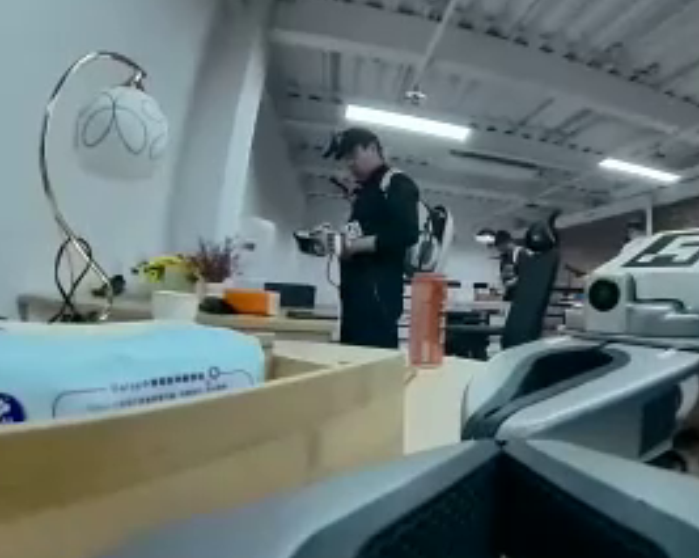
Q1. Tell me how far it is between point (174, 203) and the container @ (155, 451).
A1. The distance of point (174, 203) from the container @ (155, 451) is about 2708 millimetres.

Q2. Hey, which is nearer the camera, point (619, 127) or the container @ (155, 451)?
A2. Depth-wise, of point (619, 127) and the container @ (155, 451), the nearer is the container @ (155, 451).

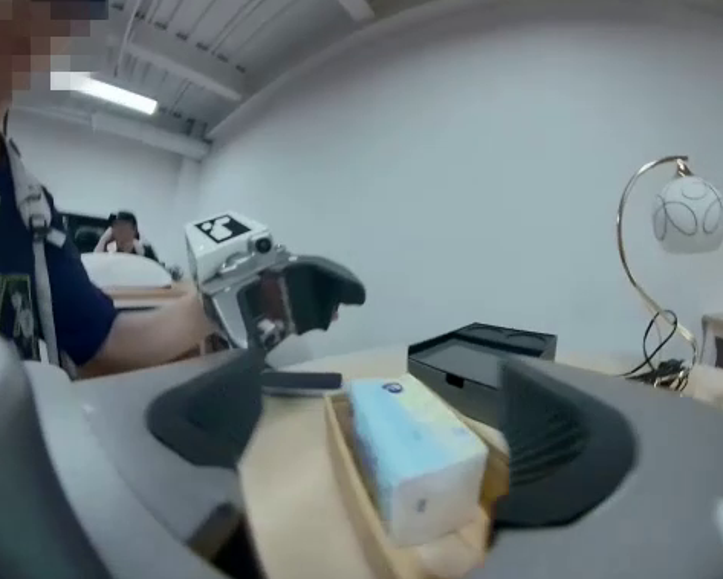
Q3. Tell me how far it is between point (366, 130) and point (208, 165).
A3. The distance of point (366, 130) from point (208, 165) is about 2854 millimetres.

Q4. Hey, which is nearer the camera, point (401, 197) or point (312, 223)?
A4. Depth-wise, of point (401, 197) and point (312, 223), the nearer is point (401, 197).

